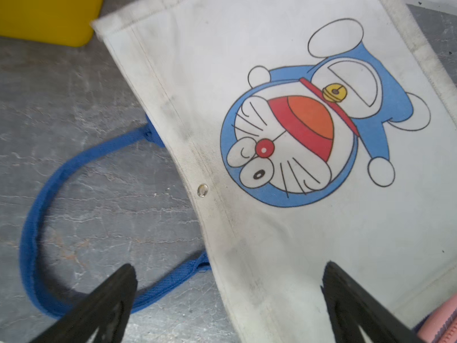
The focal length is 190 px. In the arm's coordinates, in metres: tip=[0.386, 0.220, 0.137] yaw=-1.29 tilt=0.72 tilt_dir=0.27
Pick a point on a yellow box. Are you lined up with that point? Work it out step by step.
Yellow box: pixel (14, 22)
Spot straight below the gripper: (225, 247)
Offset right in the picture ~ -0.210 m
Offset up in the picture ~ 0.201 m
Picture right, in the arm's axes = (cos(yaw), sin(yaw)) = (cos(-1.29), sin(-1.29)) = (0.277, -0.961)
Picture up, in the arm's axes = (-sin(yaw), cos(yaw)) = (0.961, 0.277)
Move = offset right * picture right + offset up * picture up = -0.210 * (0.277, -0.961) + 0.201 * (0.961, 0.277) = (0.135, 0.257) m
Goal = tip + move = (0.386, 0.220) + (0.135, 0.257) = (0.521, 0.477) m
Distance to move = sqrt(0.135**2 + 0.257**2) = 0.290 m
Lined up (within 0.02 m)? 0.290 >= 0.02, so no
